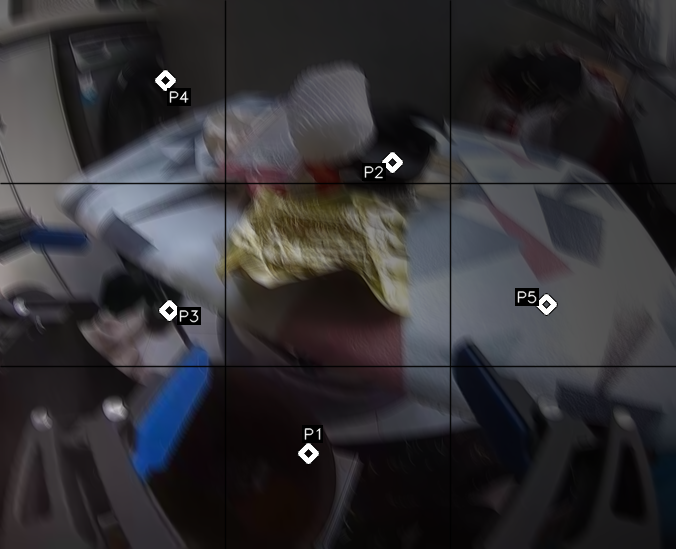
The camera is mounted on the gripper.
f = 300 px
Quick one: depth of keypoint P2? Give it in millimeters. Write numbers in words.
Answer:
Two hundred seventy-four millimetres
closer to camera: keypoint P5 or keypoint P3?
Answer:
Keypoint P5
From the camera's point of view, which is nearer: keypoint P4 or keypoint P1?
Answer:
Keypoint P1
